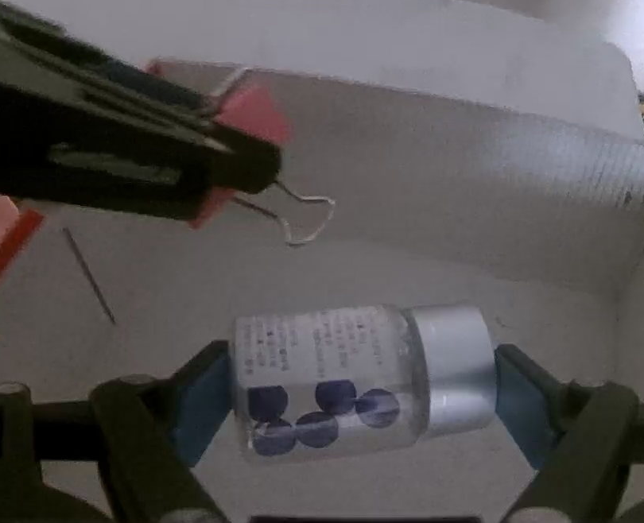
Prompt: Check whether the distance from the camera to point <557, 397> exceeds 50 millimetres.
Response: yes

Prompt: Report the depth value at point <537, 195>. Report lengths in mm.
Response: ~274 millimetres

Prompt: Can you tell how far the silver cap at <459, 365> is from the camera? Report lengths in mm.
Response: ~127 millimetres

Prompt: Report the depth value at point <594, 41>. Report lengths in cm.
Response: ~48.4 centimetres

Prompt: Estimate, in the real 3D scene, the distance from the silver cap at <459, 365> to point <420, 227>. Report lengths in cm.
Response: ~19.8 centimetres

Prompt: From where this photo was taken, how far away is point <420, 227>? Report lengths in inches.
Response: ~12.5 inches

